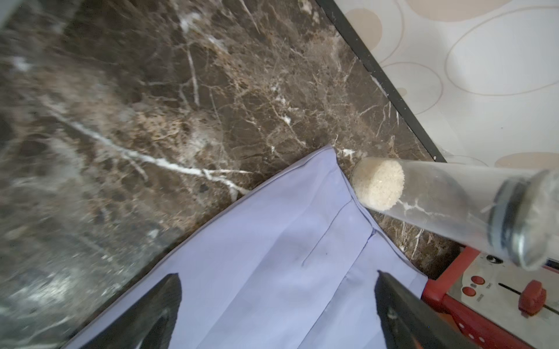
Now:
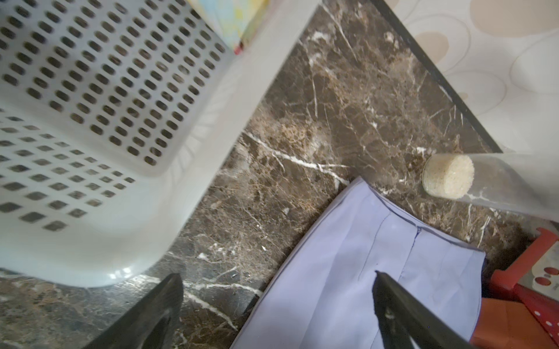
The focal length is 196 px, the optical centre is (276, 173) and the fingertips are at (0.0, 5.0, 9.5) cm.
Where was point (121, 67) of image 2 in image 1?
out of view
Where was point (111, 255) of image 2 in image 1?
out of view
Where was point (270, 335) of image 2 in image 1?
out of view
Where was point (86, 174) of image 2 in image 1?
out of view
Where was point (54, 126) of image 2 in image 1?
out of view
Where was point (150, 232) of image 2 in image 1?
out of view
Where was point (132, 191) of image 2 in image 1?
out of view
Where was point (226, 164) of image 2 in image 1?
[31, 169]
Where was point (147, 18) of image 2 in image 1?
out of view
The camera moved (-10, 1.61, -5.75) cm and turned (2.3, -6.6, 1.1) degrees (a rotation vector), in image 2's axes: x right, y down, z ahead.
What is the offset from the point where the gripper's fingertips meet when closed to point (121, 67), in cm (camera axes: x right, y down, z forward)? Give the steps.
Match in image 1: out of view, so can't triangulate
Depth by eye ≈ 17.2 cm
Right of the camera ≈ -13.7 cm
Down from the camera ≈ -8.8 cm
Offset = (right, down, depth) − fingertips = (-13.7, -8.8, 17.2) − (0.0, 5.0, 9.5) = (-13.7, -13.8, 7.7) cm
Is that point where the fingertips would close? no
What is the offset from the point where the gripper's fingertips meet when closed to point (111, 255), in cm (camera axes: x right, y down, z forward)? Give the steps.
Match in image 1: out of view, so can't triangulate
Depth by eye ≈ 9.9 cm
Right of the camera ≈ -8.4 cm
Down from the camera ≈ 3.9 cm
Offset = (right, down, depth) − fingertips = (-8.4, 3.9, 9.9) − (0.0, 5.0, 9.5) = (-8.4, -1.1, 0.4) cm
Is that point where the fingertips would close? no
